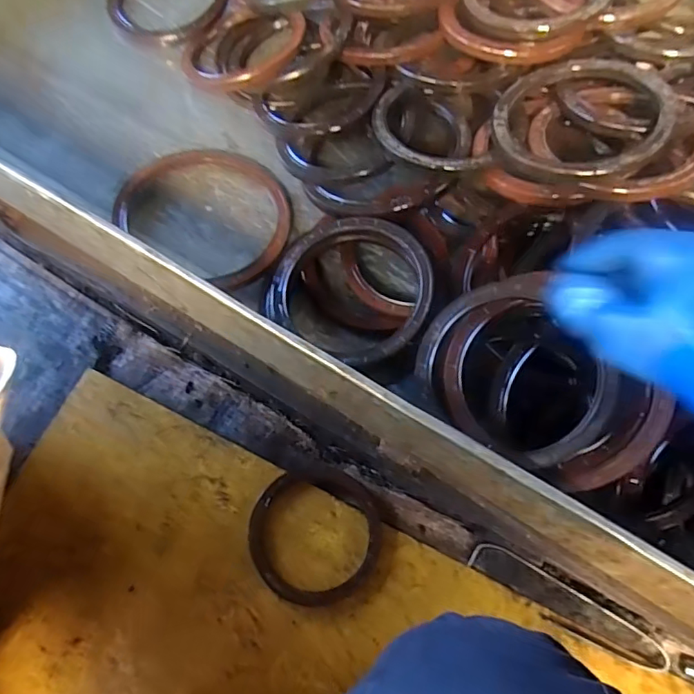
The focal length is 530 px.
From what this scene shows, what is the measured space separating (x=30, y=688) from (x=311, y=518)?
0.334 meters

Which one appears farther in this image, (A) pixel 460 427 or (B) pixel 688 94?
(B) pixel 688 94

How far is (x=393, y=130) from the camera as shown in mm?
573

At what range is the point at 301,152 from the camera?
0.608 meters

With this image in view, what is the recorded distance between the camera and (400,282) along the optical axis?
1.905 feet

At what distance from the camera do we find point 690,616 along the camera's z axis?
458 millimetres

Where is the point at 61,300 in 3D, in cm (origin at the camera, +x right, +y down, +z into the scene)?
(-37.0, -6.0, 66.3)

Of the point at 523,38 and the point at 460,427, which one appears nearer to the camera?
the point at 460,427

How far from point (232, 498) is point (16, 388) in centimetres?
30.5

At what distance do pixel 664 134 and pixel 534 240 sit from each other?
0.137m

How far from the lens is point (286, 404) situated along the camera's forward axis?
645 mm

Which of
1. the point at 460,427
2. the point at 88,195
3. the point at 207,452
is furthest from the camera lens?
the point at 207,452

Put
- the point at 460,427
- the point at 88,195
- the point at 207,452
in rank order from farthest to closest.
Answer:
the point at 207,452, the point at 88,195, the point at 460,427

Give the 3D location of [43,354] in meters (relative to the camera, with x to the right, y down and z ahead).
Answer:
(-0.384, 0.010, 0.646)

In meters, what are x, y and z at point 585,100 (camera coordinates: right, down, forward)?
(0.239, -0.249, 0.558)

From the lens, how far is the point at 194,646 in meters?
0.540

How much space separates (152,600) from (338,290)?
39.1cm

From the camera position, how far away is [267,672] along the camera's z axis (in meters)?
0.536

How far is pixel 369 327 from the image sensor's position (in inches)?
21.46

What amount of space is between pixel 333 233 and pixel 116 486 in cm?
37.1

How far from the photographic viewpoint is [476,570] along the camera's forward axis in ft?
1.951

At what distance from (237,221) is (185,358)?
0.186 metres
